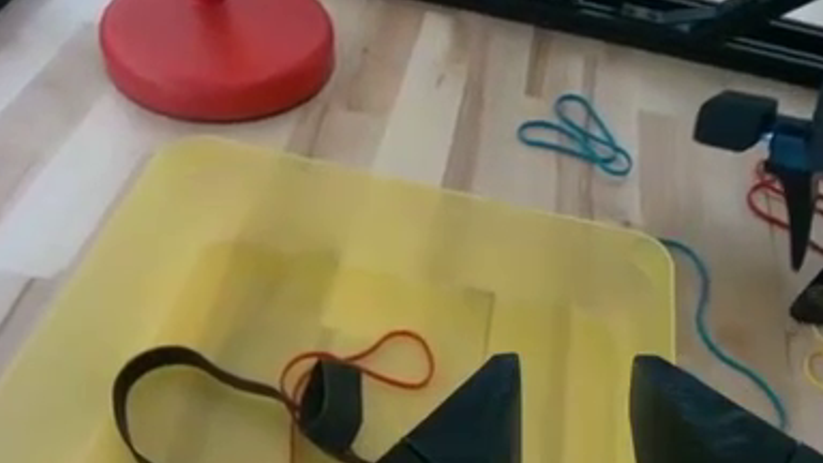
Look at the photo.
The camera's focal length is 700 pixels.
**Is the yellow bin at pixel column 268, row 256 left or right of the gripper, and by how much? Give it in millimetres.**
I'd say 145 millimetres left.

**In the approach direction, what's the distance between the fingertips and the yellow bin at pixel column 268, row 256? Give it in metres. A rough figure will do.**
Around 0.26 metres forward.

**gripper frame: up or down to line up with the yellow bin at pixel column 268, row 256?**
Shift down.

